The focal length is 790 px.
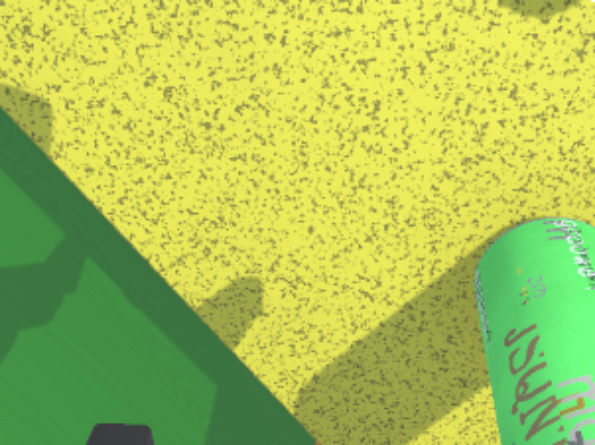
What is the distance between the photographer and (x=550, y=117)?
25.7 cm

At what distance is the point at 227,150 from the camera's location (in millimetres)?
273

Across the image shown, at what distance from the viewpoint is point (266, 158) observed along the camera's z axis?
273 mm

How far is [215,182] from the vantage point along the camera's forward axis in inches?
11.01

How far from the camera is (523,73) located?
0.25 m

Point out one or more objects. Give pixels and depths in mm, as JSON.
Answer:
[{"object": "can", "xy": [574, 418], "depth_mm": 194}]

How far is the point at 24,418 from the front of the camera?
0.64 m

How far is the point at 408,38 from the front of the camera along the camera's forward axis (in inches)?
9.74

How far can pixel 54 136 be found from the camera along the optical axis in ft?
0.91

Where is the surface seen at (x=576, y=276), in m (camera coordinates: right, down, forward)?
(0.087, 0.017, 0.241)
